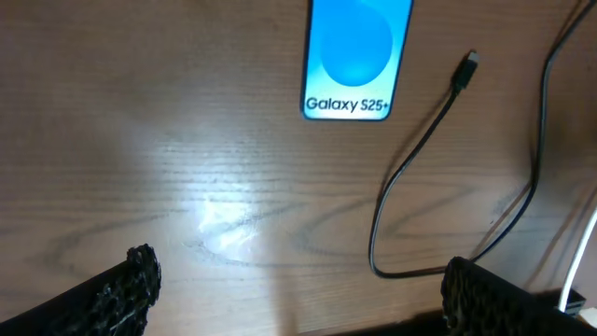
- Fingertips: closer than 20 in to the phone at (351,61)? (Y/N)
- Y
